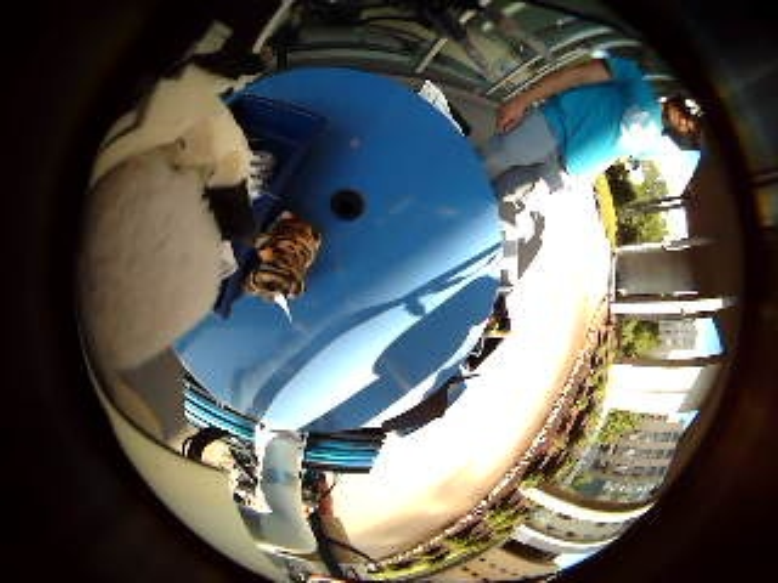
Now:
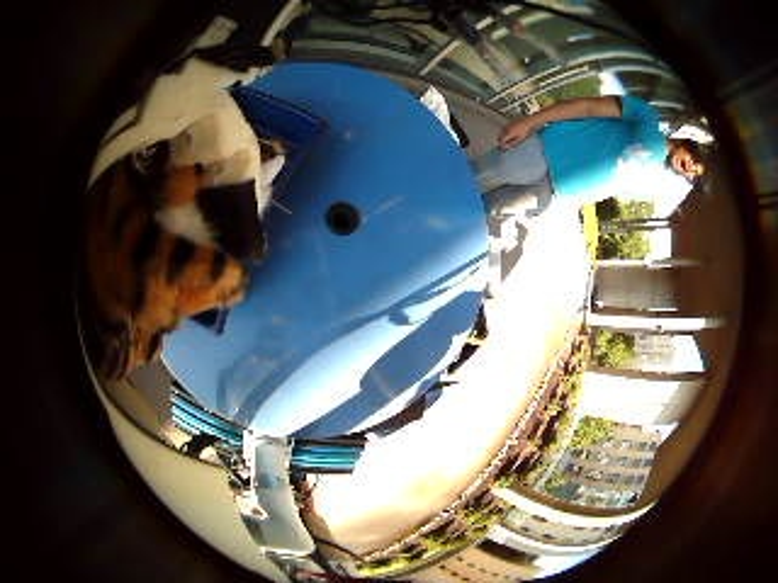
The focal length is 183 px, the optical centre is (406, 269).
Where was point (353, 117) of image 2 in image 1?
[354, 115]
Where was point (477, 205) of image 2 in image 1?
[487, 191]
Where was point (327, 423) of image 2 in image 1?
[342, 416]
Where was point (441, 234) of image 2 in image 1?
[450, 220]
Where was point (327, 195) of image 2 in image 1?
[330, 190]
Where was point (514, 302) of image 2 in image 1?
[534, 293]
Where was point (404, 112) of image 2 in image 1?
[404, 108]
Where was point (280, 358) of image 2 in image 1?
[296, 346]
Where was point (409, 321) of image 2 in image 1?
[426, 311]
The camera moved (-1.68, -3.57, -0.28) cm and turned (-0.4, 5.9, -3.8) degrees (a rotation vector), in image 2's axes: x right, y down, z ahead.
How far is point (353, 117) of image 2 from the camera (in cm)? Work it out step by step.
Match in image 1: (354, 115)
Lens distortion: too large to triangulate
Depth ≈ 37.5 cm
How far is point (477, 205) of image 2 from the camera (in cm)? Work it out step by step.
Match in image 1: (487, 191)
Lens distortion: too large to triangulate
Depth ≈ 62.7 cm
